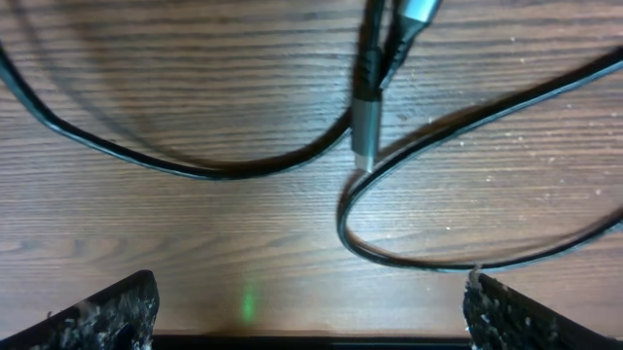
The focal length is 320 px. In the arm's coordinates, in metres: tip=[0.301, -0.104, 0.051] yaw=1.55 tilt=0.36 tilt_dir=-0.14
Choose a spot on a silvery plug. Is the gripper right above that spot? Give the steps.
Silvery plug: at (364, 131)
Where the gripper would land: (317, 157)
Error right in the picture ≈ 0.015 m
Error up in the picture ≈ 0.024 m
Picture right, in the arm's axes = (cos(yaw), sin(yaw)) = (cos(1.55), sin(1.55)) = (0.021, 1.000)
Picture up, in the arm's axes = (-sin(yaw), cos(yaw)) = (-1.000, 0.021)
Move = error right * picture right + error up * picture up = 0.015 * (0.021, 1.000) + 0.024 * (-1.000, 0.021) = (-0.024, 0.016) m
New position = tip + move = (0.301, -0.104) + (-0.024, 0.016) = (0.277, -0.088) m
Distance to move = sqrt((-0.024)^2 + 0.016^2) = 0.029 m
Lined up (within 0.02 m)? 0.029 >= 0.02, so no
